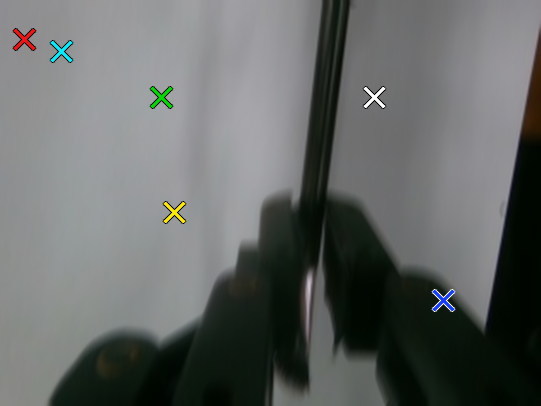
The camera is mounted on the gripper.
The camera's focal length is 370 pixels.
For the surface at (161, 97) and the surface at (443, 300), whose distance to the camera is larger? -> The surface at (161, 97).
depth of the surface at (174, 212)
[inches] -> 6.1 inches.
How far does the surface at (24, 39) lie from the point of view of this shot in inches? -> 5.9 inches.
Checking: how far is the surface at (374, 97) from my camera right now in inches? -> 6.4 inches.
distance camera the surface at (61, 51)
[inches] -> 6.0 inches.
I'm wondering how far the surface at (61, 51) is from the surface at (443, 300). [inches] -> 6.6 inches.
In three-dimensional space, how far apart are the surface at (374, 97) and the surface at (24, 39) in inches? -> 5.9 inches.
